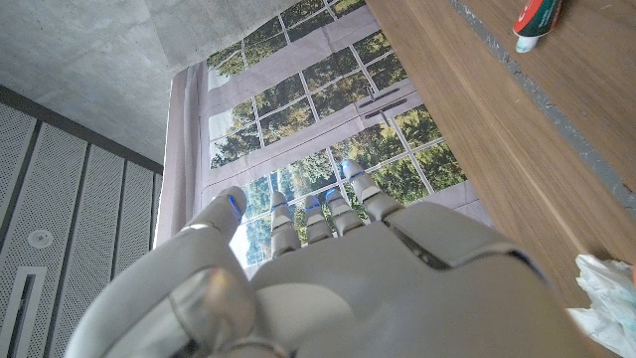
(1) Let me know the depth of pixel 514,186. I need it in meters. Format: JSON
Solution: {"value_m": 0.387}
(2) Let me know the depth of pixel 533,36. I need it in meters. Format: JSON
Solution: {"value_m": 0.244}
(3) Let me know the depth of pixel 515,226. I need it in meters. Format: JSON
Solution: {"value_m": 0.416}
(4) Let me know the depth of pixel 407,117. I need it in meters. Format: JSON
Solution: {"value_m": 0.623}
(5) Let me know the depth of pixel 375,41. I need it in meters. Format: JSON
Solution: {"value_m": 0.763}
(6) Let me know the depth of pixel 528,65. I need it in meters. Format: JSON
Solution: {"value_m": 0.292}
